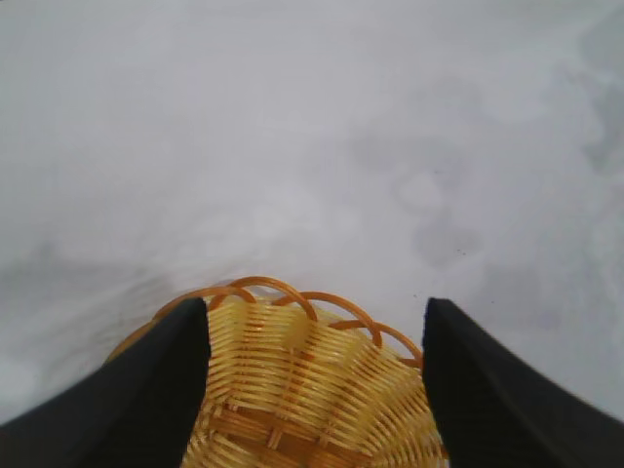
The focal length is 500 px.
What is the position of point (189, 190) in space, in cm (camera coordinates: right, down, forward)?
(-6.3, -1.5, 24.7)

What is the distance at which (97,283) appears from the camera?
8.81 inches

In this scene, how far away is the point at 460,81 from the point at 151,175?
0.20m

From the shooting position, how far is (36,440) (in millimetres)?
66

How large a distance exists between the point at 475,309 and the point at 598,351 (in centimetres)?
7.5

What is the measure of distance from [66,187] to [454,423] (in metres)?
0.20

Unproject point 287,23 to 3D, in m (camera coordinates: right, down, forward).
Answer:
(-0.018, -0.112, 0.288)

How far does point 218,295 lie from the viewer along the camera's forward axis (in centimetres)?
19.7

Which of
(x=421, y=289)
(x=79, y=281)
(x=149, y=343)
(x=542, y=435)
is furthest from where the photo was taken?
(x=421, y=289)

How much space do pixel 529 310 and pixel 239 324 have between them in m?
0.17

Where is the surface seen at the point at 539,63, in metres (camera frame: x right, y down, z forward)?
(0.147, -0.104, 0.336)

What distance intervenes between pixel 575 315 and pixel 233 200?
0.20m

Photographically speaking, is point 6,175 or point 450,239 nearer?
point 6,175

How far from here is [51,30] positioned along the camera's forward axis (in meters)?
0.25

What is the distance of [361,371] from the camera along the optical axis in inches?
8.61

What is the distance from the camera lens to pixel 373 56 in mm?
300

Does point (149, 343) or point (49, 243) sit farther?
point (49, 243)

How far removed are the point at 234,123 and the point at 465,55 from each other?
0.519 ft

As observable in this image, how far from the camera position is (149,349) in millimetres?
94

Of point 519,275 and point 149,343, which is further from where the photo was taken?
point 519,275

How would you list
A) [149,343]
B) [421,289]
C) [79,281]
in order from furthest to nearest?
[421,289] → [79,281] → [149,343]

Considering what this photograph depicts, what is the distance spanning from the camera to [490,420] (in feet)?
0.28

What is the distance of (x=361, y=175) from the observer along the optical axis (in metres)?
0.28
